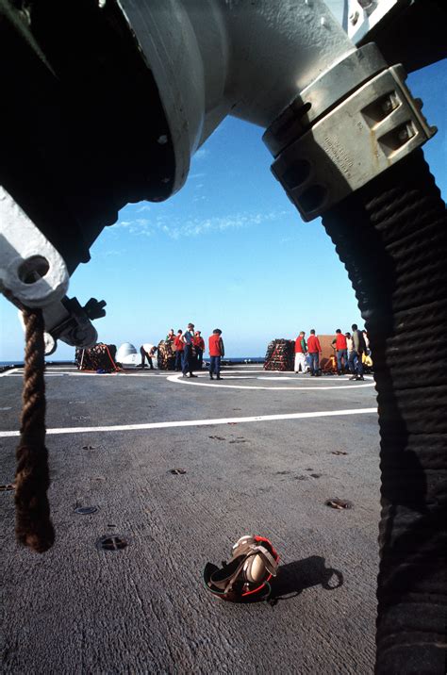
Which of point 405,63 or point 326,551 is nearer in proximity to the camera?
point 405,63

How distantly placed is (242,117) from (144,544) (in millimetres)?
1779

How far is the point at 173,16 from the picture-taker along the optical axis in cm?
72

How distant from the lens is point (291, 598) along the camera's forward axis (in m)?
1.33

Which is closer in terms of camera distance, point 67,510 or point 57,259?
point 57,259

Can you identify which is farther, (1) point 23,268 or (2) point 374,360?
(2) point 374,360

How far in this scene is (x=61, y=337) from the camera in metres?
1.04

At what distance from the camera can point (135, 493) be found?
89.0 inches

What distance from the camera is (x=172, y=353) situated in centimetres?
1844

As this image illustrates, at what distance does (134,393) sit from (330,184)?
7.42 m

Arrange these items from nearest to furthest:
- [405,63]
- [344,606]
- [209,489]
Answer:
[405,63] → [344,606] → [209,489]

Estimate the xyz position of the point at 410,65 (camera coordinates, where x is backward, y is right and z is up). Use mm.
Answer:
(-1068, 558, 811)

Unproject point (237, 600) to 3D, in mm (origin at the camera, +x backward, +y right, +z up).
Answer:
(-1303, 50, -958)

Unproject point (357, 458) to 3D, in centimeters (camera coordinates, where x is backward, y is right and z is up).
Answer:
(-311, 117, -105)

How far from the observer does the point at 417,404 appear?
89cm

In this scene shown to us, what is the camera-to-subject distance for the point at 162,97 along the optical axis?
0.72 metres

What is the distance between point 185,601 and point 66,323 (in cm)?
109

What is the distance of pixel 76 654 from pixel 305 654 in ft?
2.23

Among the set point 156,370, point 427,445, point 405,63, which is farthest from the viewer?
point 156,370

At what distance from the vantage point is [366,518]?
198 centimetres

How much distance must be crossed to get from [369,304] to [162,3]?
809 millimetres

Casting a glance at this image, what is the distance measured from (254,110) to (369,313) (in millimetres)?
657

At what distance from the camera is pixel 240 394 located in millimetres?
7883
